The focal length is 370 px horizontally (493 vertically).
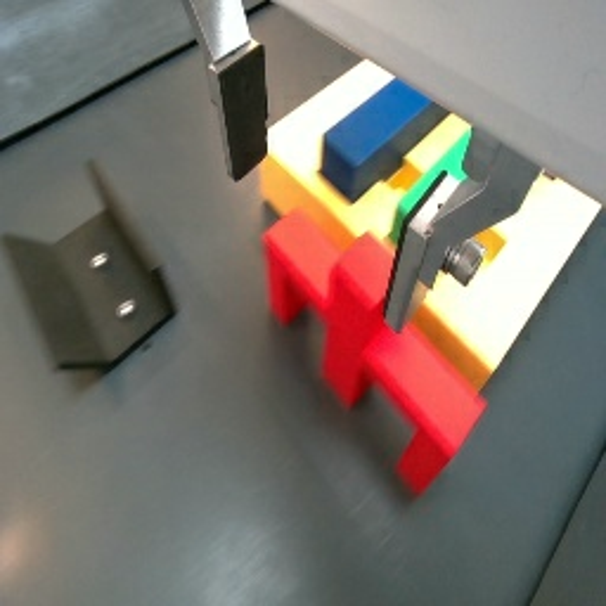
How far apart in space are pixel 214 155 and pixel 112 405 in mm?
219

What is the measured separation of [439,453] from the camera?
199mm

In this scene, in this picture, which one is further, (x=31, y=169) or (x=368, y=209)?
(x=31, y=169)

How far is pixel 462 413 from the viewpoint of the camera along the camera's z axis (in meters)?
0.200

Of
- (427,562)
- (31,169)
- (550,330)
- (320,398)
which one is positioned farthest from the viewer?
(31,169)

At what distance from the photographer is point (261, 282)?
321 millimetres

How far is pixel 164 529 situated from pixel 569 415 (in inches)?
11.48

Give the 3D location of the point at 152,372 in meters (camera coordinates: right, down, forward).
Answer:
(-0.111, 0.041, 0.285)

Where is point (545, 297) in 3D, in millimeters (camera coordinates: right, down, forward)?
(213, -4, 313)

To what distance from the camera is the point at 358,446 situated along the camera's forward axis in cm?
26.0

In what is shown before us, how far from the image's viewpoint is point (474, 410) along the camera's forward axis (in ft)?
0.656

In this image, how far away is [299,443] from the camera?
26.1 cm

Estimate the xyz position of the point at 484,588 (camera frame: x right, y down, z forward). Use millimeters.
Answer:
(114, 130, 222)

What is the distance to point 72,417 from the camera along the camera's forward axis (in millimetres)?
270

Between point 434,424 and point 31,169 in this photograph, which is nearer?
point 434,424

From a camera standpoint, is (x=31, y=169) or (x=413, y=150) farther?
(x=31, y=169)

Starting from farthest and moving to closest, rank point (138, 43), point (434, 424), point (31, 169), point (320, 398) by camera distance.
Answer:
point (138, 43) → point (31, 169) → point (320, 398) → point (434, 424)

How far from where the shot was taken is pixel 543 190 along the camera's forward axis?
0.290 meters

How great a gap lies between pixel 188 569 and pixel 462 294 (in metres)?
0.222

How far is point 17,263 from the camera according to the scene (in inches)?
11.26

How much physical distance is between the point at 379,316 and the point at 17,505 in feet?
0.835

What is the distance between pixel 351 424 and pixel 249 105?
0.584 feet

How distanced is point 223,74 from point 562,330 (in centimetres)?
30.2
